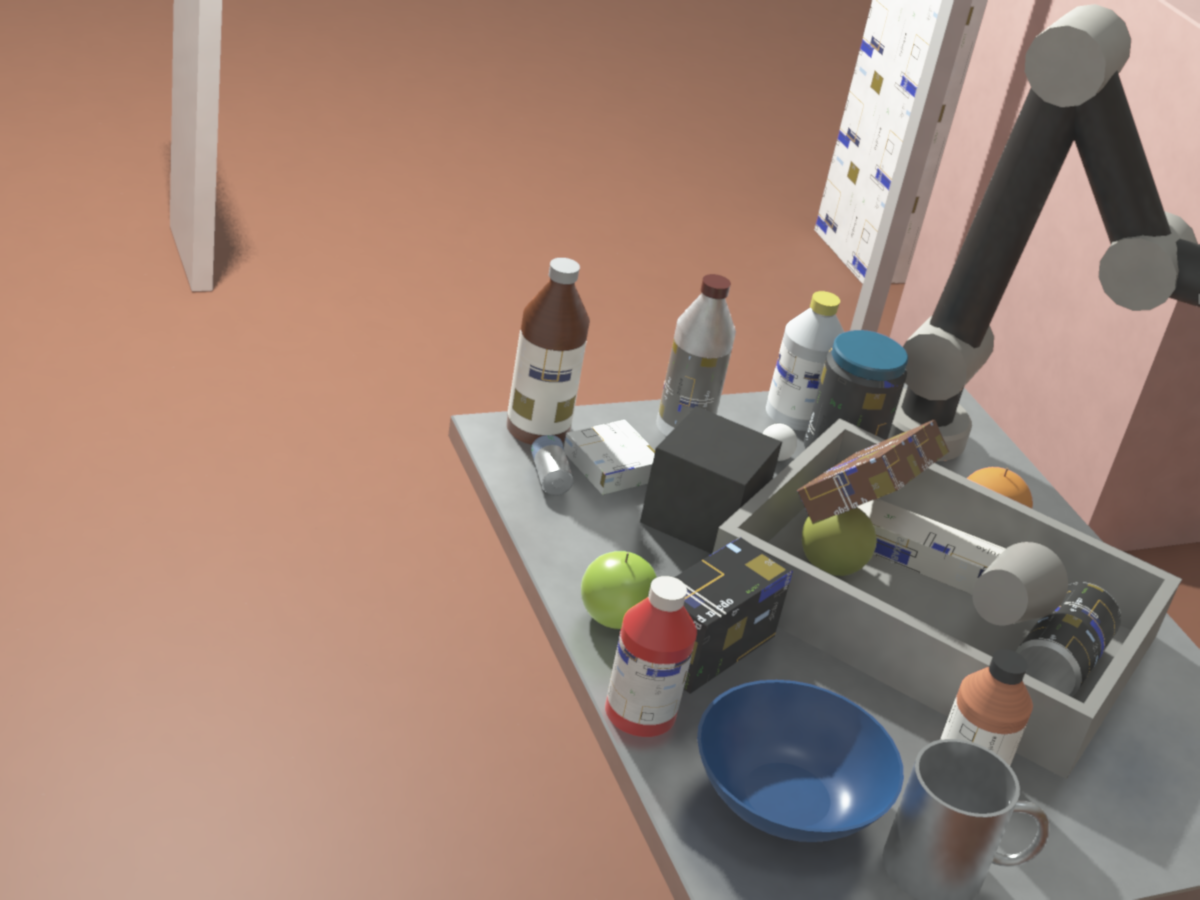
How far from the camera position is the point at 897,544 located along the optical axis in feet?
5.804

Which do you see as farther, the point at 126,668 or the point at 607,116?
the point at 607,116

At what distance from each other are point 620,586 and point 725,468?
0.189m

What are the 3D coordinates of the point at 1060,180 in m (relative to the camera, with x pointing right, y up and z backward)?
(0.788, 0.461, -3.001)

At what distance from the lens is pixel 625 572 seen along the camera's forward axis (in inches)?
63.04

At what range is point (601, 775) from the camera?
244.7cm

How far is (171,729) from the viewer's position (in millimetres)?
2391

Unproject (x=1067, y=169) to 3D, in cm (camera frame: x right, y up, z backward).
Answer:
(79.4, 47.7, -298.1)

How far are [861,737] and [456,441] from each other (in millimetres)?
581

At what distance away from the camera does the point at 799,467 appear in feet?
5.801

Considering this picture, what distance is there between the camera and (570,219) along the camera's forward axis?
3793mm

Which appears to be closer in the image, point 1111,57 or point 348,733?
point 1111,57

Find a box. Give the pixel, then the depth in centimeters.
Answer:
(706, 476), 171.1 centimeters

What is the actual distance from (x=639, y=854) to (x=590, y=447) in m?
0.749

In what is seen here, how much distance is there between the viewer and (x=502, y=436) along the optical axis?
186.3 cm

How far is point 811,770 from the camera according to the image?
151.6 cm

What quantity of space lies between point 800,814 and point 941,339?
0.616 metres

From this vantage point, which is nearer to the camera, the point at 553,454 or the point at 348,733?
the point at 553,454
